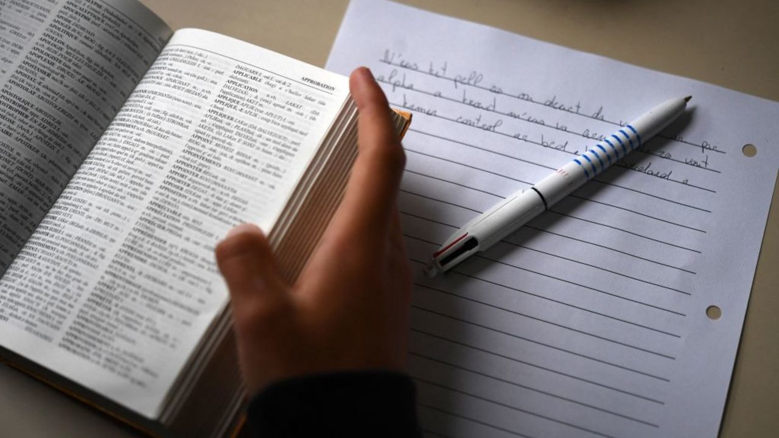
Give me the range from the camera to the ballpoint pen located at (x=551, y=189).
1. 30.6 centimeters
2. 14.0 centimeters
1. 30.6 centimeters
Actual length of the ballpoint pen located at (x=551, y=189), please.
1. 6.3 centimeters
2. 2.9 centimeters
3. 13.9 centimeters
3. 13.9 centimeters
